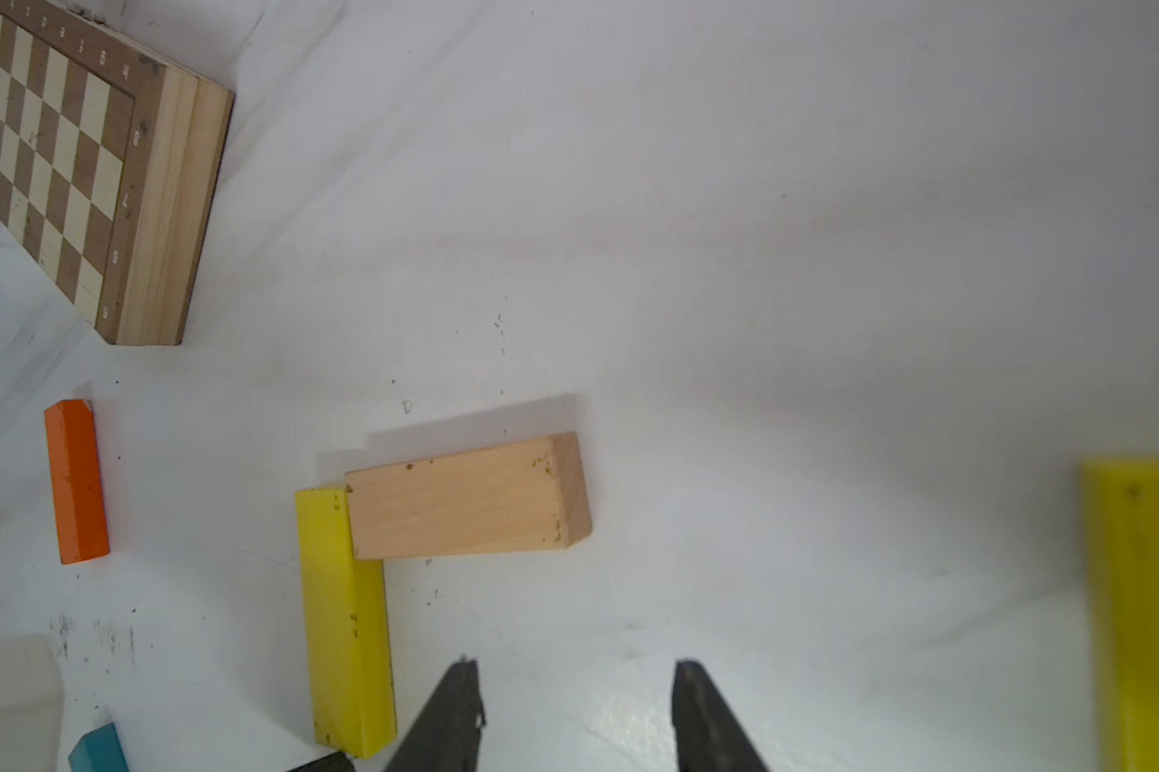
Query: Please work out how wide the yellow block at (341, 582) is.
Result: 3.1 cm.
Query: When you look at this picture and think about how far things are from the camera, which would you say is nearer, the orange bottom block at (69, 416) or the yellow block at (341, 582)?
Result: The yellow block.
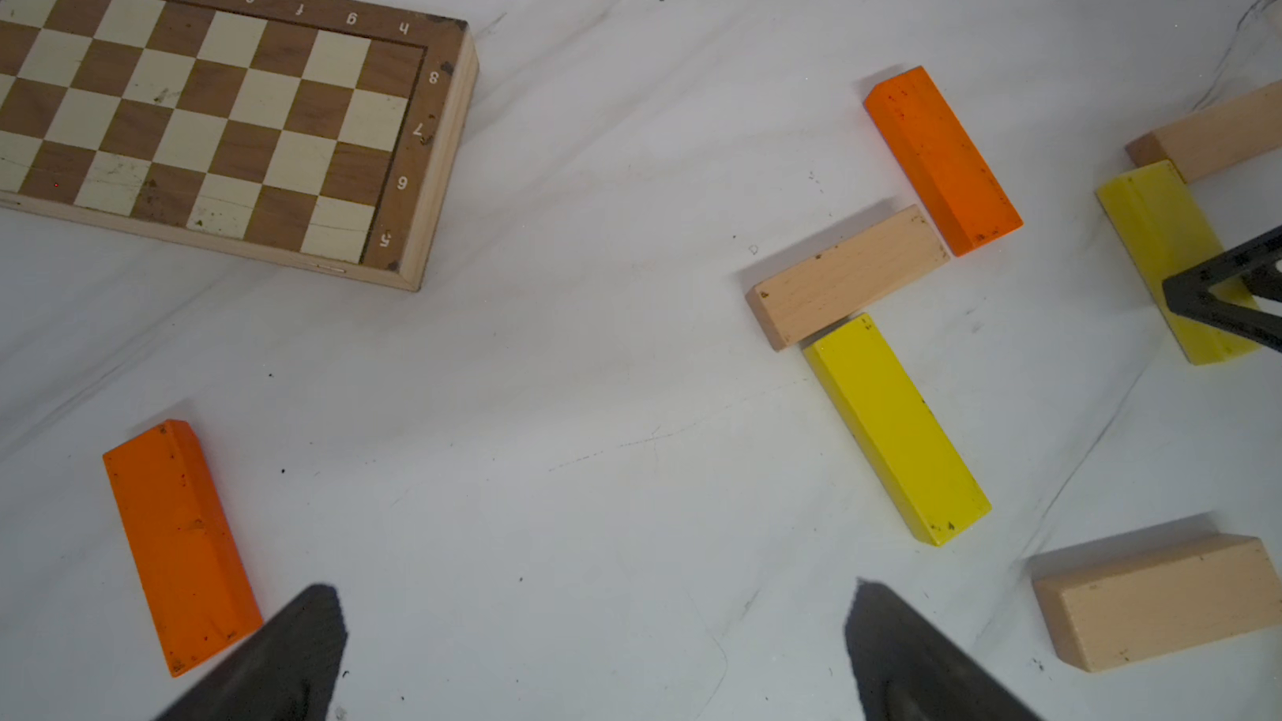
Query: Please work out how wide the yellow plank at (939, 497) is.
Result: 3.2 cm.
